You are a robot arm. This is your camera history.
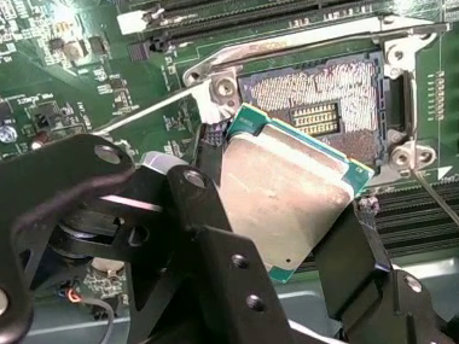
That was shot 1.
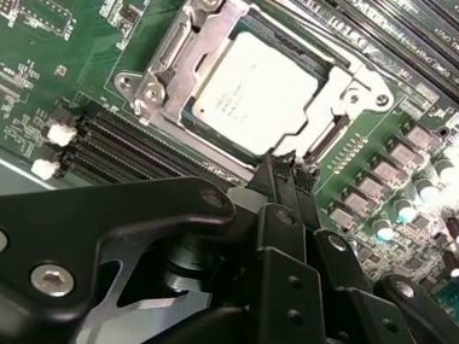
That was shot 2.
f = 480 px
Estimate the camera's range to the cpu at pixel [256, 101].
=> Maybe 0.199 m.
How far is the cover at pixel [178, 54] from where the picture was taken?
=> The depth is 0.195 m.
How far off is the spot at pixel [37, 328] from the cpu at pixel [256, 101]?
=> ~0.146 m
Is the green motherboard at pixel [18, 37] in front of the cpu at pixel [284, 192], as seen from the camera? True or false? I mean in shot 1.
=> false
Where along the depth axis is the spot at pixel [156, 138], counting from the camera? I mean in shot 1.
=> Approximately 0.215 m.
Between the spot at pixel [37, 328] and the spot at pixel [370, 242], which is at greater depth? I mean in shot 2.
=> The spot at pixel [370, 242] is the more distant one.
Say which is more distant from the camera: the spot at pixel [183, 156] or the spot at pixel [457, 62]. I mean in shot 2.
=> The spot at pixel [183, 156] is the farther one.
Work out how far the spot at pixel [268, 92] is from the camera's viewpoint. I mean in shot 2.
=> 0.197 m.
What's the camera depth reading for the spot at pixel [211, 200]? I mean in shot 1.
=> About 0.114 m.
